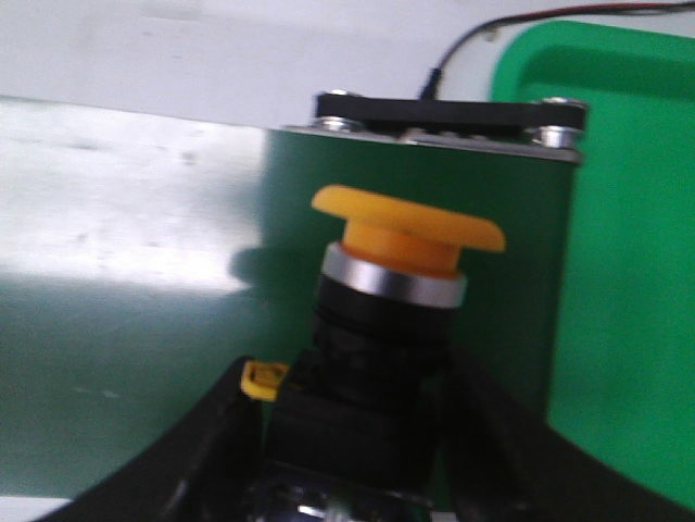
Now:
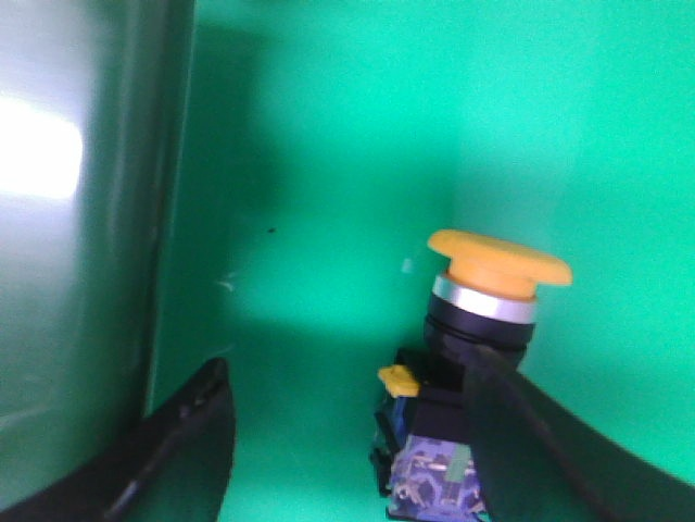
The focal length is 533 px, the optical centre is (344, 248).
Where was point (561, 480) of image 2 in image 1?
on the gripper
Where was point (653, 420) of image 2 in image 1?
out of view
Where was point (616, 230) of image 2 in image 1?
out of view
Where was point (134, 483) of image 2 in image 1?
on the gripper
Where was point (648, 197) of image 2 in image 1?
out of view
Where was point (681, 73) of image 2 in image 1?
out of view
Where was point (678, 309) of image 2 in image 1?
out of view
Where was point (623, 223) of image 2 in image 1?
out of view
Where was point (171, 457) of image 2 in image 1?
on the gripper
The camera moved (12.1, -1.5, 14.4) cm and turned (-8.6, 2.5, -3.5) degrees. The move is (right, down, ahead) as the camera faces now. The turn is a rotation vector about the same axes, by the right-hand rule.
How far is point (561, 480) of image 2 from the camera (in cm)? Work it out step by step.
In image 1: it moves with the camera, so can't triangulate
Depth ≈ 7.0 cm
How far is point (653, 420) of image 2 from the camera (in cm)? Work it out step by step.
In image 1: out of view, so can't triangulate
Depth ≈ 19.1 cm
